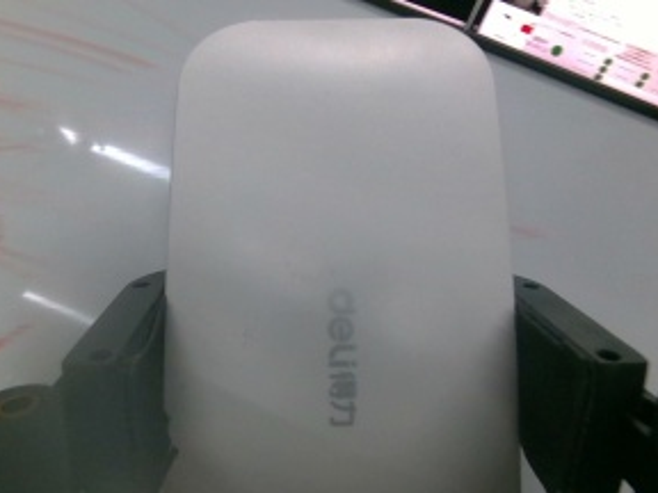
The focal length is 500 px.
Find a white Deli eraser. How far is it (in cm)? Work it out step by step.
Location: (343, 370)
Edges: (167, 284), (510, 284)
Apparent size = 510 - 167 = 343 px
Physical size ≈ 5.9 cm
Distance from the camera = focal length × physical size / apparent size = 500 × 5.9 / 343 = 8.6 cm
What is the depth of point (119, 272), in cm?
12.2
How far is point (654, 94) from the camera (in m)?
1.37
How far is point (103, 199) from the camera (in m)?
0.12
